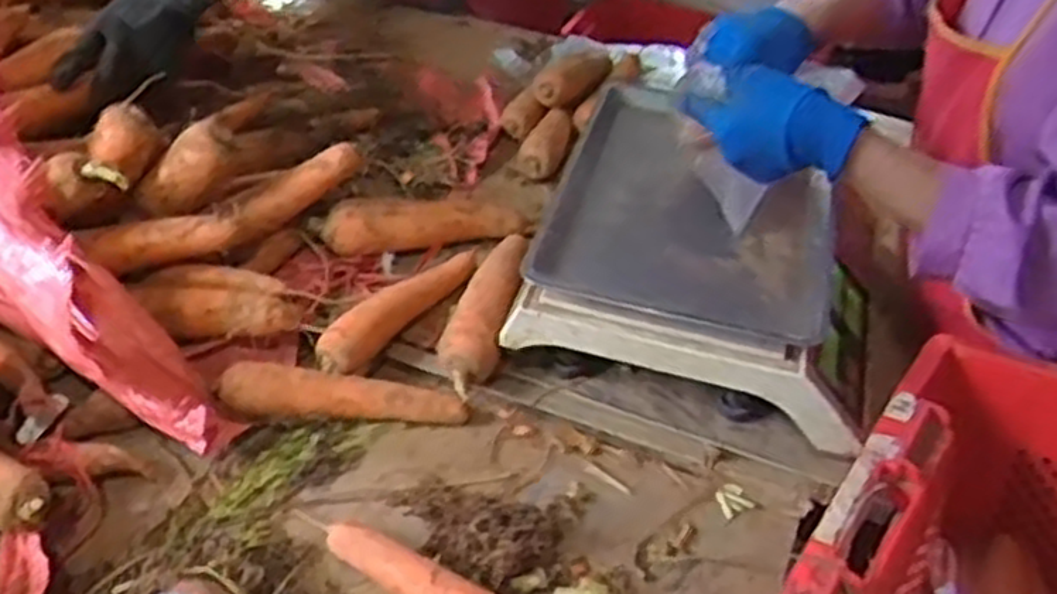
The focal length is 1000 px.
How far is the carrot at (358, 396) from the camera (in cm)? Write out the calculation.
Opposite edges: (217, 388), (462, 400)
Real size ~ 20.7 cm
Size in pixels = sqrt((462 - 217)**2 + (400 - 388)**2) = 245 px
Depth = focal length * real size / size in pixels = 1000 * 20.7 / 245 = 84.5 cm
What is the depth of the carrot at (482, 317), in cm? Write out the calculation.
Opposite edges: (523, 236), (455, 391)
Real size ~ 15.0 cm
Size in pixels = sqrt((523 - 455)**2 + (391 - 236)**2) = 169 px
Depth = focal length * real size / size in pixels = 1000 * 15.0 / 169 = 88.8 cm
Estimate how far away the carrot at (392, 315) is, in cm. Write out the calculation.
Opposite edges: (327, 372), (469, 249)
Real size ~ 17.2 cm
Size in pixels = sqrt((469 - 327)**2 + (372 - 249)**2) = 188 px
Depth = focal length * real size / size in pixels = 1000 * 17.2 / 188 = 91.5 cm
